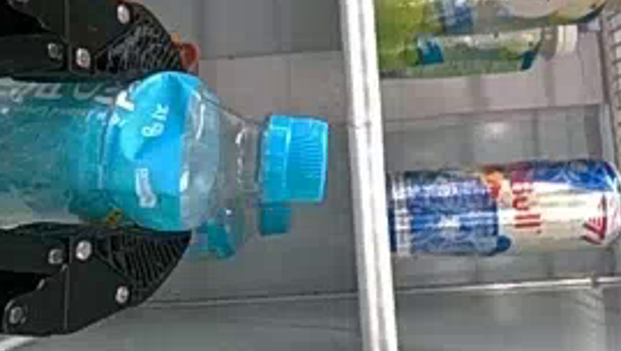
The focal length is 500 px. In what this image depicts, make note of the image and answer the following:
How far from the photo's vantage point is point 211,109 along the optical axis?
0.176 m

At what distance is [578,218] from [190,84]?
0.209 meters

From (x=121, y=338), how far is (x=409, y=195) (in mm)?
304

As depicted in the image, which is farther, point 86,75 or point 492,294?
point 492,294

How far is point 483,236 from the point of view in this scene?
26.7 centimetres

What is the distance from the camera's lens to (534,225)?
0.859 ft

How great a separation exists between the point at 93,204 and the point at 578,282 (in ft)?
1.639

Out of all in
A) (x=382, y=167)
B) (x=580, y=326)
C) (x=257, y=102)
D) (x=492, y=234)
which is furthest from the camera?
(x=257, y=102)

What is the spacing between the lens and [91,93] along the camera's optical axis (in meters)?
0.161

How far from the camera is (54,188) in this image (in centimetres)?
16.3

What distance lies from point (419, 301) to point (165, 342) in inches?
9.46

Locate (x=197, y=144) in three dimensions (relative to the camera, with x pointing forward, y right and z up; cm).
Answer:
(17.1, -3.8, 1.1)

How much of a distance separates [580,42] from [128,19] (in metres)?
0.531

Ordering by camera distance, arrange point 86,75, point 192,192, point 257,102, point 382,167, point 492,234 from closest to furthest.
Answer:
1. point 86,75
2. point 192,192
3. point 382,167
4. point 492,234
5. point 257,102

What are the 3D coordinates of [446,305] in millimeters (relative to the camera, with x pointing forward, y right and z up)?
(470, 129, -123)

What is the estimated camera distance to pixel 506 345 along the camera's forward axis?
33.9 cm

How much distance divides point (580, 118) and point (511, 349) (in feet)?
1.111

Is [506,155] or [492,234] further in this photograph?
[506,155]

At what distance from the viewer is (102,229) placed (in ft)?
0.487

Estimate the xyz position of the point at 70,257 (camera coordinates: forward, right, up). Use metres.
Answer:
(0.130, -0.059, -0.020)

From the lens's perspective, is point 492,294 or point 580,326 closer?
point 580,326

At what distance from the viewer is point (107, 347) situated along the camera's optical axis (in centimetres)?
42.1

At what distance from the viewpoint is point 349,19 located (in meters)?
0.233
